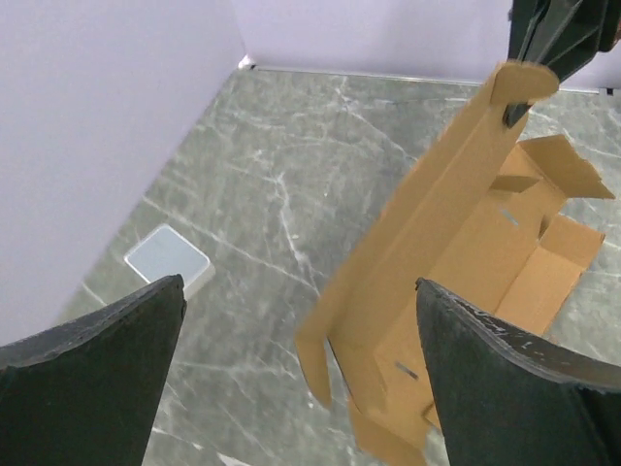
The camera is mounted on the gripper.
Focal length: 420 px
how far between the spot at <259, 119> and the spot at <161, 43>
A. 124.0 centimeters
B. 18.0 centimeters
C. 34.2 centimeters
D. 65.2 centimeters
B
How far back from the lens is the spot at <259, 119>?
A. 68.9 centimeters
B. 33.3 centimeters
A
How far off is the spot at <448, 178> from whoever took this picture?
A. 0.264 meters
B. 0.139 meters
A
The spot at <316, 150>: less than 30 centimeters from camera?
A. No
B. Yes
A
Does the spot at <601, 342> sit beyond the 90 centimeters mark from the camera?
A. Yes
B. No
B
